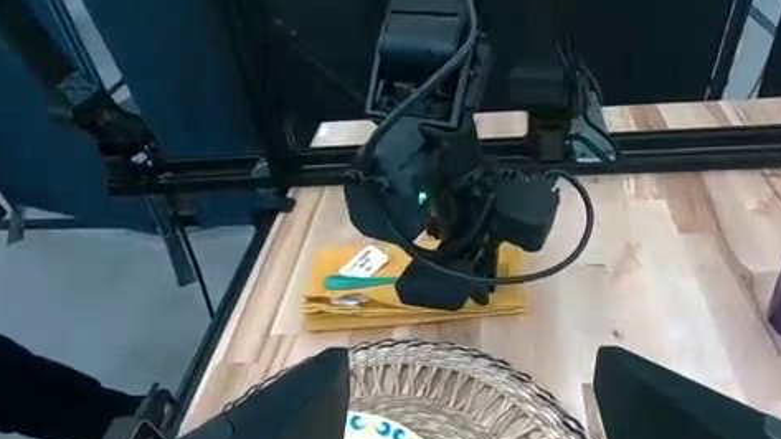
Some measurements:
does the yellow napkin at (382,311) fall within 270 mm of gripper tips
Yes or no? no
